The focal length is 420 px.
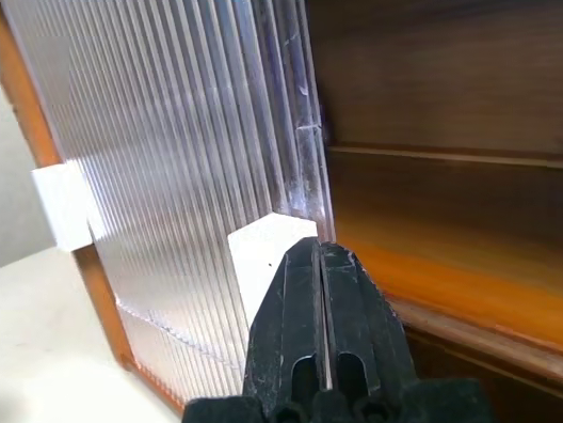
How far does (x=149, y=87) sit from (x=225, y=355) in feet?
0.421

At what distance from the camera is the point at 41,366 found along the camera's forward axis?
36.9cm

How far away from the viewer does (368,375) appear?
6.7 cm

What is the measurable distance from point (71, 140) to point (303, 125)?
0.557 ft

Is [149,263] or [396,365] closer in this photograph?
[396,365]

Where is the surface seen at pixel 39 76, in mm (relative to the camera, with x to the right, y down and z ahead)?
(-136, -76, 233)

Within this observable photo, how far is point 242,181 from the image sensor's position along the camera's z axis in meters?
0.145

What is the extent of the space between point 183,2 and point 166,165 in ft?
0.217

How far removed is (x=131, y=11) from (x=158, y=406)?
0.870 ft

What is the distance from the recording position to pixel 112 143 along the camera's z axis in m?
0.206

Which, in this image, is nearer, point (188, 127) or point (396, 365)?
point (396, 365)

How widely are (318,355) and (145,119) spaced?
0.464ft

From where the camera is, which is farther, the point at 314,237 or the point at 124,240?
the point at 124,240

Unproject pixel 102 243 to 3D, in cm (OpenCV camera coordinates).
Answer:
(-11.2, 2.0, 26.1)

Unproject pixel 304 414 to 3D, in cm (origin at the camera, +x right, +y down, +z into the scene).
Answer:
(0.3, 3.0, 6.1)

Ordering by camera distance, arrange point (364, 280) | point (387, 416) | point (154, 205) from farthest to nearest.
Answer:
point (154, 205), point (364, 280), point (387, 416)

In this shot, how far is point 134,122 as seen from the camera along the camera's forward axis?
18.6cm

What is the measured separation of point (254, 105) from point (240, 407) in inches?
3.63

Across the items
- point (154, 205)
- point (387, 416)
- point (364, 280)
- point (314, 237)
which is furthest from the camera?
point (154, 205)

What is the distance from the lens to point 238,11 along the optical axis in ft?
0.399

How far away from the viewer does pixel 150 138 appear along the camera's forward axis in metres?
0.182

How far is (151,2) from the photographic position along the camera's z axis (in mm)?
150

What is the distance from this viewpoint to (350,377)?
0.072m
